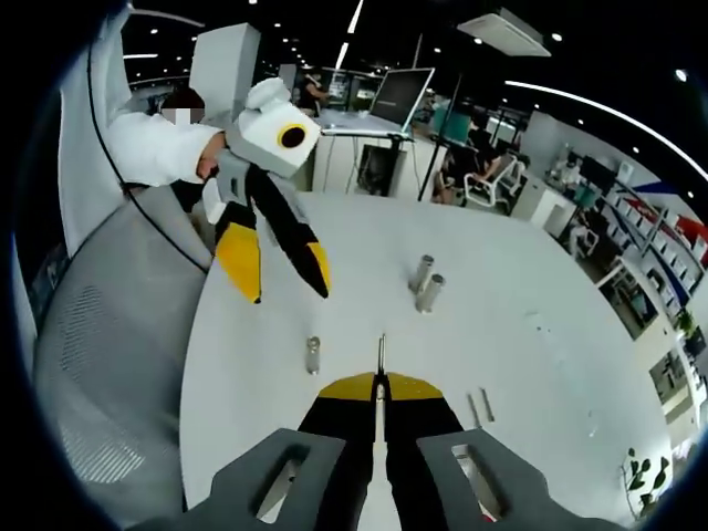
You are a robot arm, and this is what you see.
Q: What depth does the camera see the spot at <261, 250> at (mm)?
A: About 382 mm.
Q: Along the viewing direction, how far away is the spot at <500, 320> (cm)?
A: Estimated at 36.9 cm.
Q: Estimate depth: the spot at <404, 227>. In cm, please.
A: 54.0 cm from the camera.
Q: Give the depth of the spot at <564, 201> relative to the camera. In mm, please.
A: Close to 2614 mm.
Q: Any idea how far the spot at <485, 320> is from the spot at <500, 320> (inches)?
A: Close to 1.5 in.
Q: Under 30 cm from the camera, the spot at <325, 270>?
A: Yes
